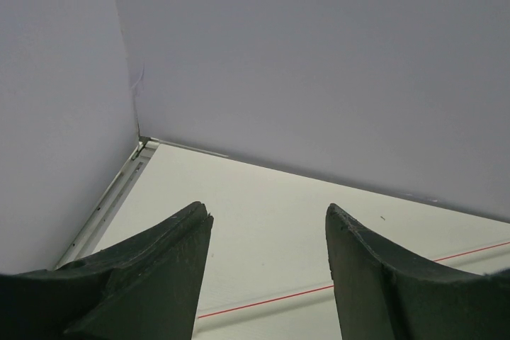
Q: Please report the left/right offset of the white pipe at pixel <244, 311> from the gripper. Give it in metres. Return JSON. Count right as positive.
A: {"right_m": -0.04}
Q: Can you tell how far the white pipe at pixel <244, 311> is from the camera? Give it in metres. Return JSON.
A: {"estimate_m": 0.47}
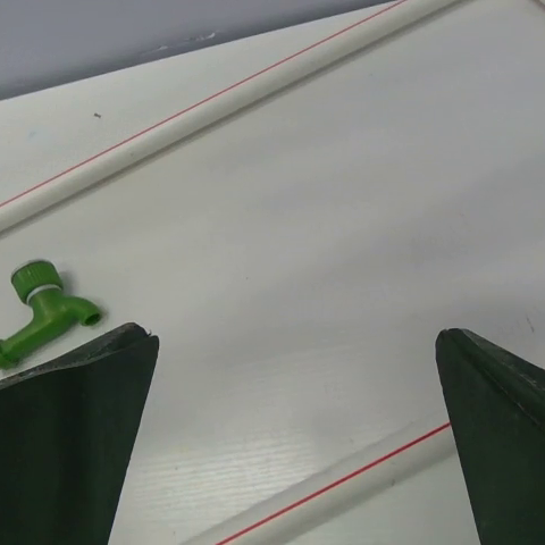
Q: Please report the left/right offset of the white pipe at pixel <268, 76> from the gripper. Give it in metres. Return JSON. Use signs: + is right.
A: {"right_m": -0.03}
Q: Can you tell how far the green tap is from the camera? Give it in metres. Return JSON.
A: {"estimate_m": 0.42}
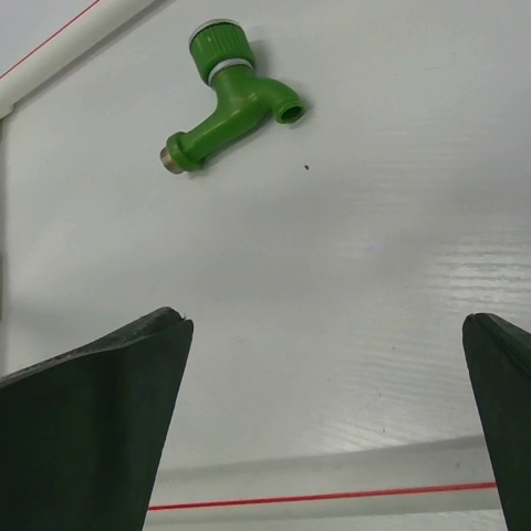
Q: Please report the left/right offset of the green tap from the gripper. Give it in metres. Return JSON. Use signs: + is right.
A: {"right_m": -0.05}
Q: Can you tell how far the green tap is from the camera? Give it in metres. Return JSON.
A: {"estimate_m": 0.29}
